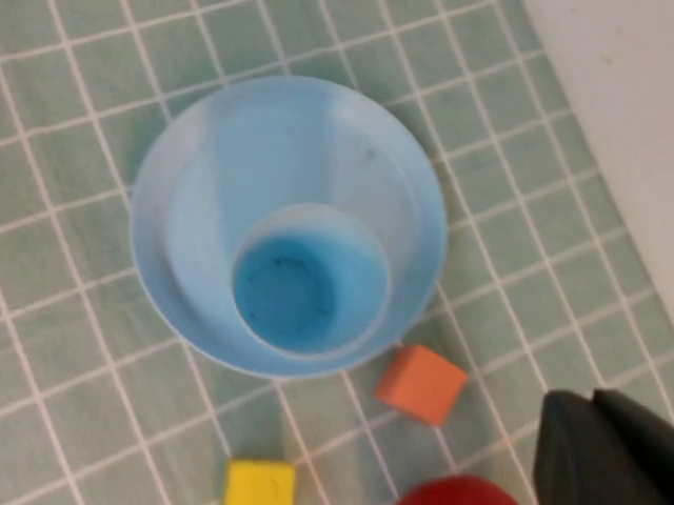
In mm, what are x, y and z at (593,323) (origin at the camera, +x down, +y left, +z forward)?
(43, -179, 435)

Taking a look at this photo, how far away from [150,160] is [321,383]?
0.167m

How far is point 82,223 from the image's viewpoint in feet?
1.212

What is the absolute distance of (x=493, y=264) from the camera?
1.387ft

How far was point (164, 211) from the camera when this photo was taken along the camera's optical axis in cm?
37.7

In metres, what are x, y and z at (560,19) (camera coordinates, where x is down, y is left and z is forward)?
(-0.170, -0.164, 0.453)

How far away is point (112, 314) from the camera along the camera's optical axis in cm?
36.5

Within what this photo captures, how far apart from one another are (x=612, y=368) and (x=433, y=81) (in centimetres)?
23.0

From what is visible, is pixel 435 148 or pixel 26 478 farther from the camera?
pixel 435 148

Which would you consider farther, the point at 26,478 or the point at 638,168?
the point at 638,168

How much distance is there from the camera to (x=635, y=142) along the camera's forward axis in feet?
1.371

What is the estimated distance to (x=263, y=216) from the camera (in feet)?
1.283

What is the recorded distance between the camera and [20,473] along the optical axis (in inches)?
13.46

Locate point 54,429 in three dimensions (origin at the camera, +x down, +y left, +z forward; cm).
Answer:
(9.3, 14.9, 34.9)

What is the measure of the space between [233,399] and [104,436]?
0.236ft

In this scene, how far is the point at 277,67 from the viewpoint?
41.4cm

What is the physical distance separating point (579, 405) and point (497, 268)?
0.327 m

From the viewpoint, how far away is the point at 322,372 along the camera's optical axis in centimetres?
38.2

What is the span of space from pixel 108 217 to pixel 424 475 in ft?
0.802

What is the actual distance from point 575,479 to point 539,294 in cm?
36.1
